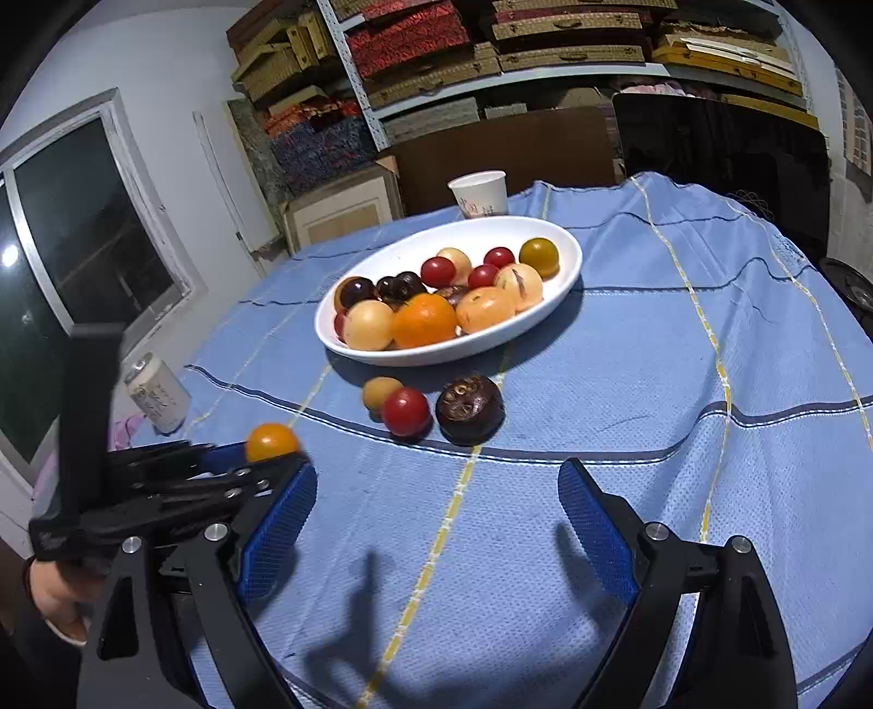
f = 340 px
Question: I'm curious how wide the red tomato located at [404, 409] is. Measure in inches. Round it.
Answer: 1

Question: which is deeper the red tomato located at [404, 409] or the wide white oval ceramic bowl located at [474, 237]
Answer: wide white oval ceramic bowl

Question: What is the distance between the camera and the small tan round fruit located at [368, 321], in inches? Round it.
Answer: 9

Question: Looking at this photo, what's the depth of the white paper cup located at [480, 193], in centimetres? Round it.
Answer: 36

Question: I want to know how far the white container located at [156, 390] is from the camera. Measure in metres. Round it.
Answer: 0.28

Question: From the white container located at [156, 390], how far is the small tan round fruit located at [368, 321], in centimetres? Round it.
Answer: 29

